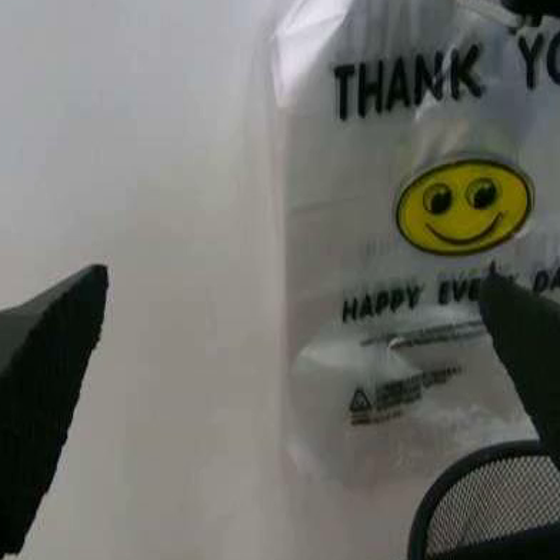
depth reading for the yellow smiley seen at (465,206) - 0.385 m.
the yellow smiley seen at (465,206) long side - 0.114 m.
